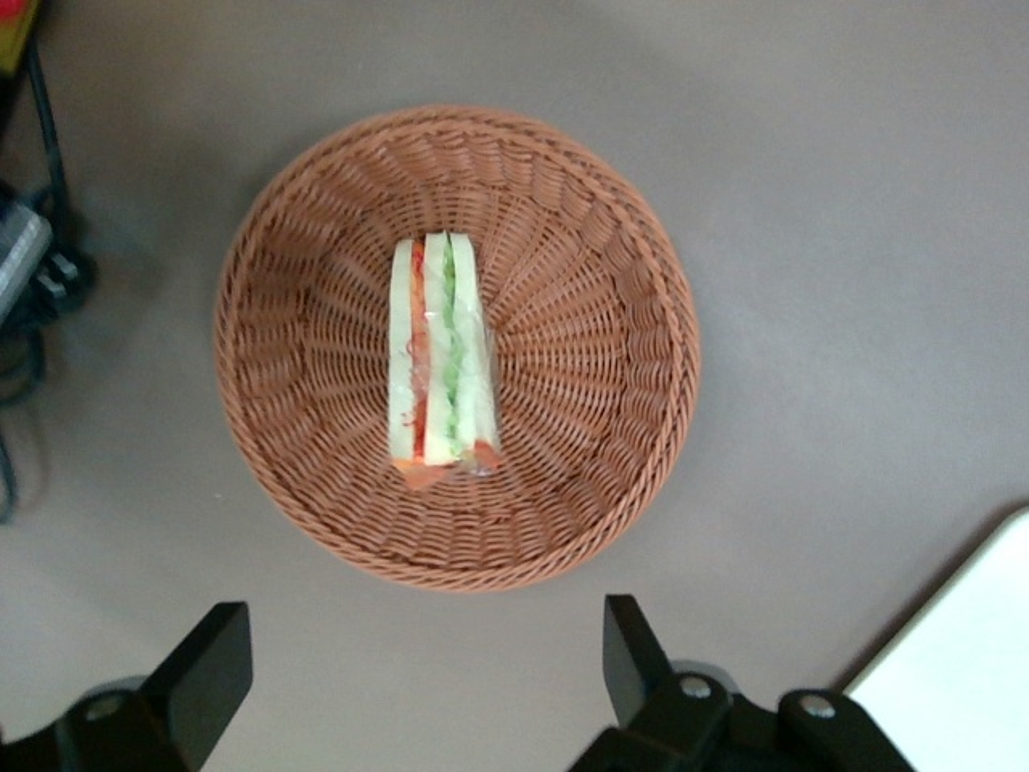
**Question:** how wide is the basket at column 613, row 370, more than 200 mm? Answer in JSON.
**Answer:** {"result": true}

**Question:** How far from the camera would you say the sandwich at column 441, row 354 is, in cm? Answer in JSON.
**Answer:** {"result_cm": 32.8}

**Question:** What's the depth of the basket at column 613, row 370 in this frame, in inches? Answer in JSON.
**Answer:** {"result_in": 15.9}

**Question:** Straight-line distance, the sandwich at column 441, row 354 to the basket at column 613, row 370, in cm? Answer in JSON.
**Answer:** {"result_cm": 12.6}

